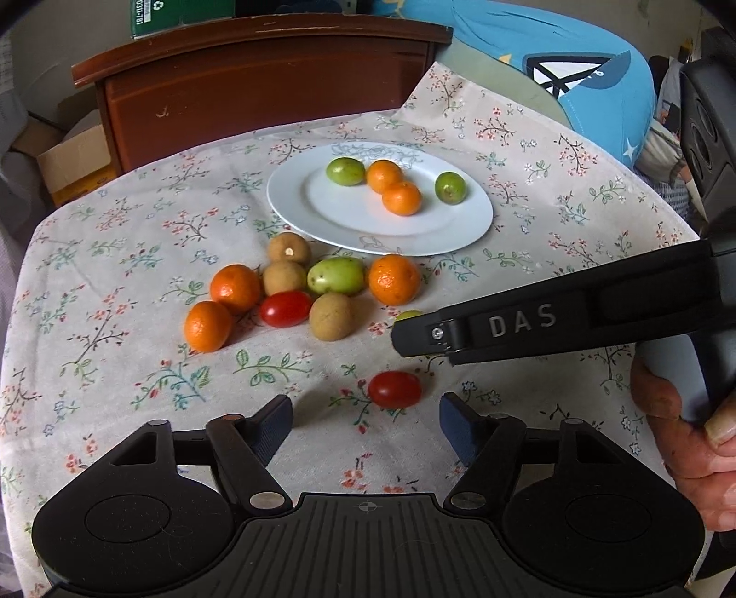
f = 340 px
Query: In the picture, would the green fruit seen at <343, 171> be moved right or left to get to the cloth seen at <113, 273>?
Result: left
Query: relative to the camera, is the green fruit seen at <343, 171> farther or closer than the red tomato seen at <389, 389>?
Result: farther
Query: Assess: is the green fruit seen at <343, 171> too wide for a finger spread of 20 millimeters? Write 1 for yes and 0 for no.
Result: 1
Query: Based on the image, is the red tomato seen at <389, 389> more than 40 millimeters across? Write 1 for yes and 0 for no.
Result: 0
Query: Toward the red tomato seen at <389, 389>, how far does the cloth seen at <113, 273> need to go in each camera direction: left/right, up/down, forward/back?
Result: right: 214 millimeters / down: 71 millimeters / back: 52 millimeters
Query: hey, in this photo is the cloth seen at <113, 273> on the left or right side of the white plate seen at <343, 216>?
Result: left
